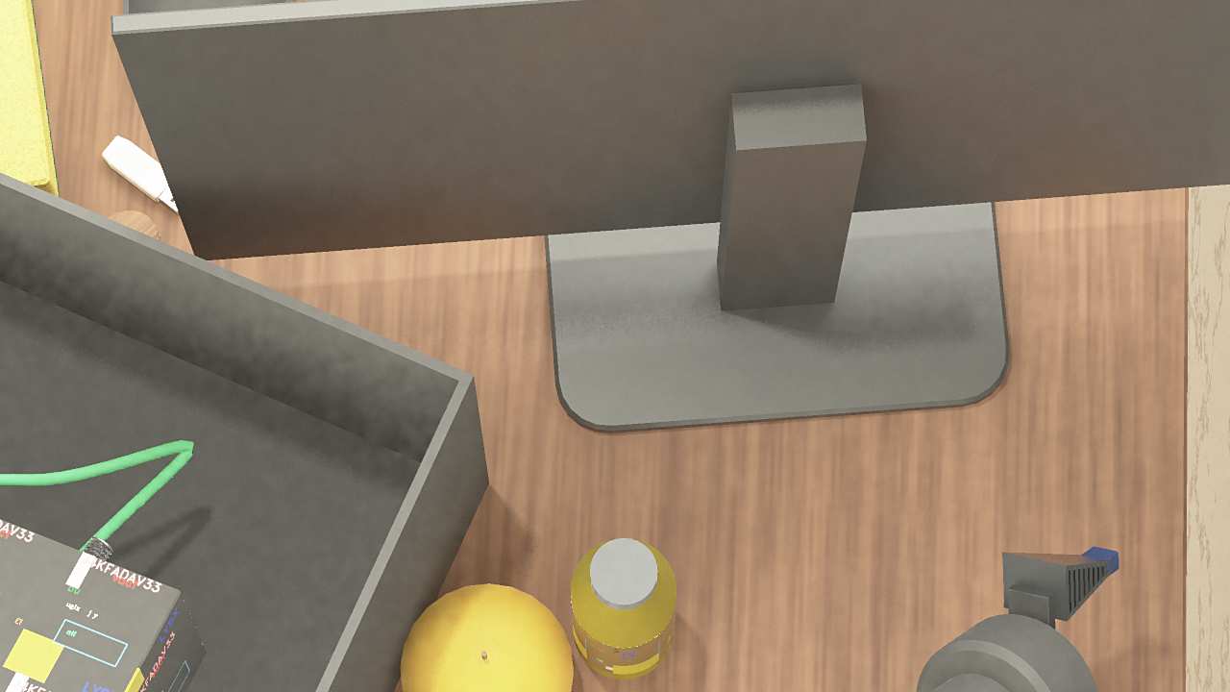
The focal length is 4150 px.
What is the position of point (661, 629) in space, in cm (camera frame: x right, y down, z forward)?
(2.1, 12.8, 188.3)

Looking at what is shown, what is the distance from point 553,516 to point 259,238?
202mm

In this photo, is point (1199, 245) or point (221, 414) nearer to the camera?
point (221, 414)

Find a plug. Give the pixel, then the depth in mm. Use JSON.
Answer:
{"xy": [139, 170], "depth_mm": 2024}

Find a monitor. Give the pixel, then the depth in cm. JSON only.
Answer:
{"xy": [692, 168], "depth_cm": 186.0}

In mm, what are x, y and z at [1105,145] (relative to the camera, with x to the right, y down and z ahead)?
(222, -91, 1875)

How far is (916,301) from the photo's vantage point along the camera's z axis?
200.8 centimetres

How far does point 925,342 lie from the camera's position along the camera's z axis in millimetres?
2003

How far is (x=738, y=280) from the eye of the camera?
195.2 centimetres

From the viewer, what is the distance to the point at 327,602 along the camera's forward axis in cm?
197.9

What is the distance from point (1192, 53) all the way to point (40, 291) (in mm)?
584

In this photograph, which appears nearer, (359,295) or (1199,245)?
(359,295)

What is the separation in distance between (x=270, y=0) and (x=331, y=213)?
199mm

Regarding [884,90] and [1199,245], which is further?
[1199,245]

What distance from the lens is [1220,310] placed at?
2417 millimetres

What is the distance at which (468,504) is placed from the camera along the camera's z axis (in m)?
1.95

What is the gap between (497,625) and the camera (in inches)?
75.05

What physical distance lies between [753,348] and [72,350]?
12.98 inches

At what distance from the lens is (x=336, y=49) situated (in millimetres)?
1658
